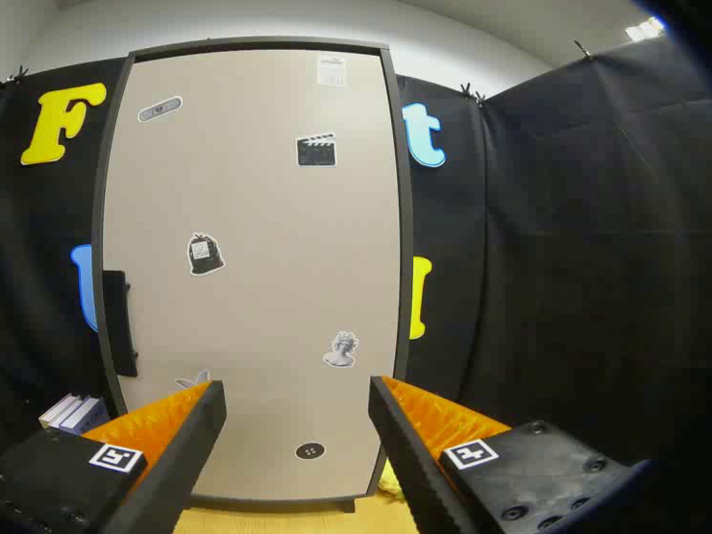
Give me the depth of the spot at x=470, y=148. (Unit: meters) About 0.948 meters.
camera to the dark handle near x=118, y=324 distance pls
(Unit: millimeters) About 281 millimeters.
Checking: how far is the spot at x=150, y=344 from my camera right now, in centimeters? About 29.6 centimeters.
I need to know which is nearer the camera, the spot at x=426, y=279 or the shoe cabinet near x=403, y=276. The shoe cabinet near x=403, y=276.
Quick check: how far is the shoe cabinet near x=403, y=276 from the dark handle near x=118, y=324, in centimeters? About 33.7 centimeters.
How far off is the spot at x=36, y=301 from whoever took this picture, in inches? About 21.4 inches.
